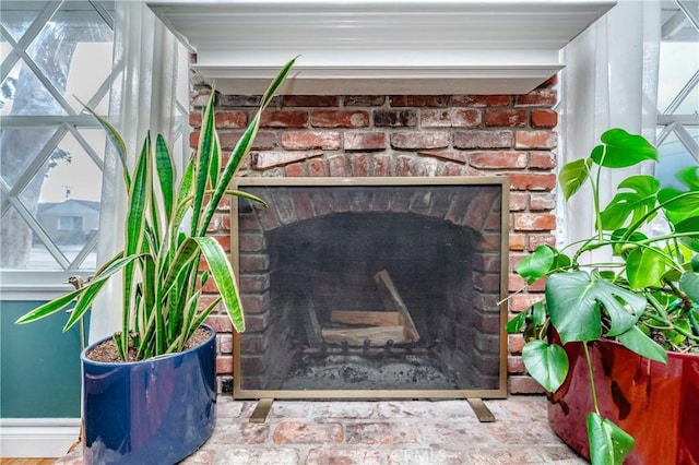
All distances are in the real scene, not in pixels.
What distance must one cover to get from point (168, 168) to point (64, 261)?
942 mm

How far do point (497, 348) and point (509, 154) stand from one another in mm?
590

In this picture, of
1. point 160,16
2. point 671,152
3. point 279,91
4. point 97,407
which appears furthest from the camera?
point 671,152

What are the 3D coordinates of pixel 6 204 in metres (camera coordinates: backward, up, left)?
(-1.49, 0.11, 1.37)

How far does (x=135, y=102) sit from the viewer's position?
1.08m

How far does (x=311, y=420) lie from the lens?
3.33 ft

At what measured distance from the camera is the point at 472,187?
3.65 ft

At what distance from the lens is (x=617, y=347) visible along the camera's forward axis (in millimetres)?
750

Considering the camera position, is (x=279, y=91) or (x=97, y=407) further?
(x=279, y=91)

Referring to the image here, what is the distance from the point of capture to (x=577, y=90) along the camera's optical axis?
111 cm

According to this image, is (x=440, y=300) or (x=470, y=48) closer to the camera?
(x=470, y=48)

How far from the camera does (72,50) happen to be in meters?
1.49

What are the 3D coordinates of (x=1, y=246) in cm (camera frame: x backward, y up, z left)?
(-148, -5, 138)

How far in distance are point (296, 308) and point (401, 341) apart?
0.34m

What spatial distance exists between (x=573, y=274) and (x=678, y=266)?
20 cm

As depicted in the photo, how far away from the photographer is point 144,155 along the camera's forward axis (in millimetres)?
849

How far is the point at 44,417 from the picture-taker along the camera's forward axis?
56.6 inches

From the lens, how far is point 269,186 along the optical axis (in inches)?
43.7

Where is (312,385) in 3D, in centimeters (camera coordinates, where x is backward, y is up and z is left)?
(-115, -47, 11)

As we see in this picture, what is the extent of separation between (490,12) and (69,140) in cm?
159

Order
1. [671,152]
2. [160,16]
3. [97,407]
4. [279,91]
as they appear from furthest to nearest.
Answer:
[671,152] → [279,91] → [160,16] → [97,407]

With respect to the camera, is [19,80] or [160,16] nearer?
[160,16]

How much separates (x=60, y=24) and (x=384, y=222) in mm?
1532
